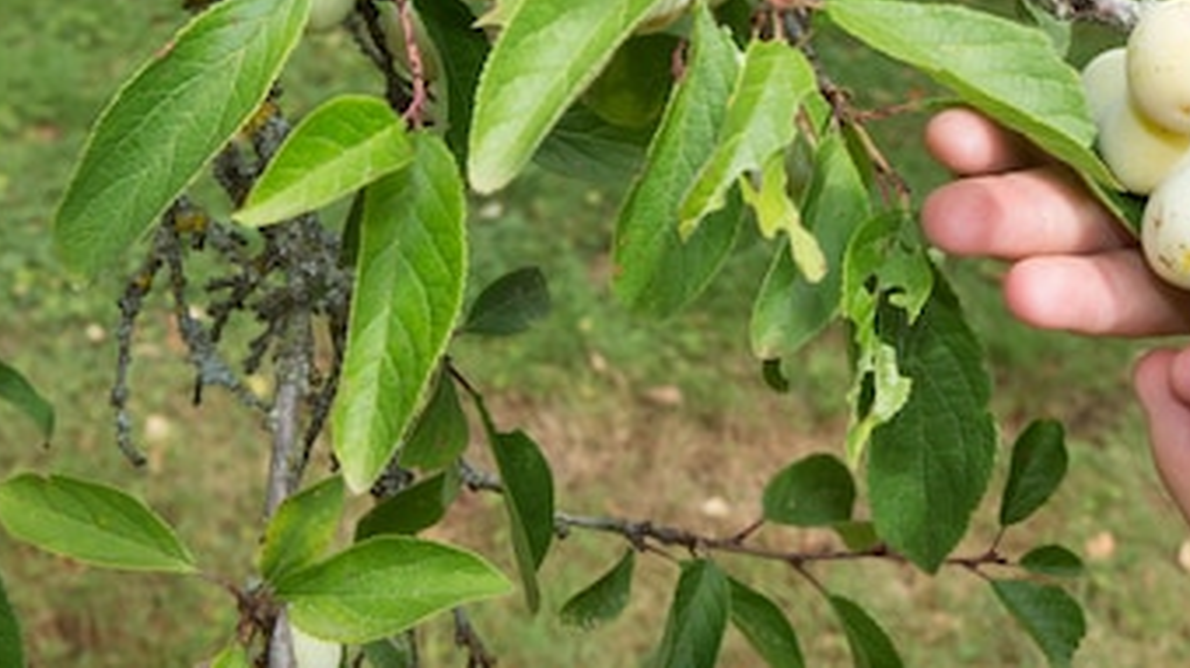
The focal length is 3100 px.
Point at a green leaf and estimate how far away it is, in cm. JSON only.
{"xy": [400, 309], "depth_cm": 57.8}
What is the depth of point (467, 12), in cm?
64.5
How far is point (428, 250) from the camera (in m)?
0.581
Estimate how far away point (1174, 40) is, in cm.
66.4
